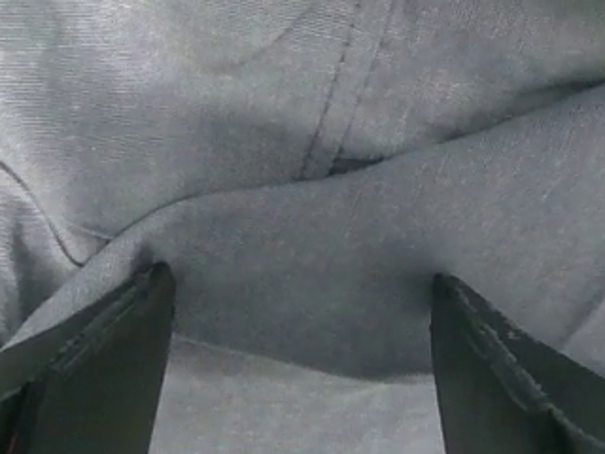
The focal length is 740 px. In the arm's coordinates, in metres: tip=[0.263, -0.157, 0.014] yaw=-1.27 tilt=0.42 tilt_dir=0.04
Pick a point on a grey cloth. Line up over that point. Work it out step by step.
Grey cloth: at (320, 25)
Spot straight below the gripper: (298, 285)
Error right in the picture ≈ 0.005 m
Error up in the picture ≈ 0.053 m
Picture right, in the arm's axes = (cos(yaw), sin(yaw)) = (cos(-1.27), sin(-1.27)) = (0.296, -0.955)
Picture up, in the arm's axes = (-sin(yaw), cos(yaw)) = (0.955, 0.296)
Move = error right × picture right + error up × picture up = 0.005 × (0.296, -0.955) + 0.053 × (0.955, 0.296) = (0.052, 0.011) m
New position = tip + move = (0.263, -0.157) + (0.052, 0.011) = (0.315, -0.146) m
Distance to move = √(0.052² + 0.011²) = 0.053 m
Lined up before the move (within 0.02 m)? 0.053 ≥ 0.02, so no
